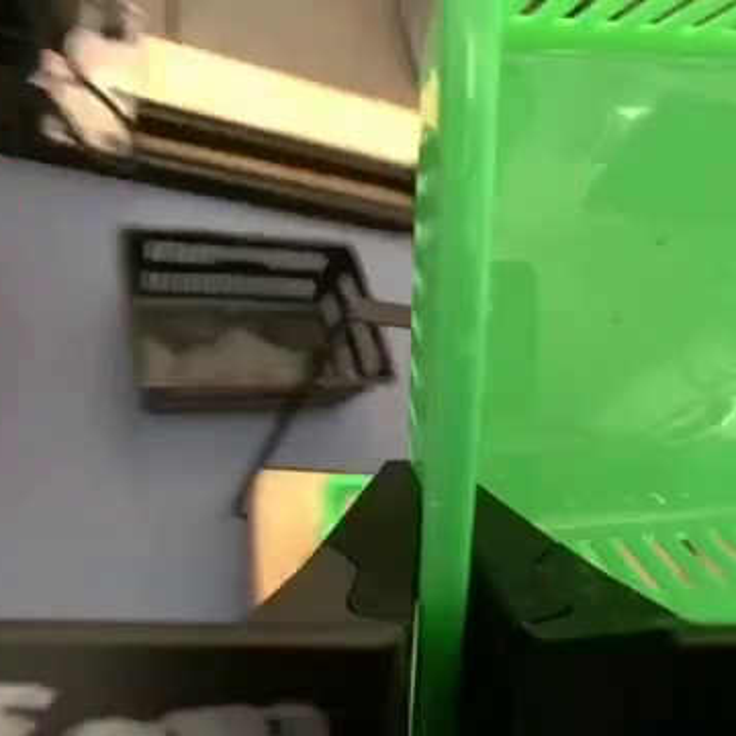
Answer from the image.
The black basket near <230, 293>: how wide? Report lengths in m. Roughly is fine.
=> Around 0.14 m, I'd say.
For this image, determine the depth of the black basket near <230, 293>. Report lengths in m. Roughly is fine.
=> That's 0.44 m.
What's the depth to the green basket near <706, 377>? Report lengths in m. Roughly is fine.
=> I'd say 0.18 m.
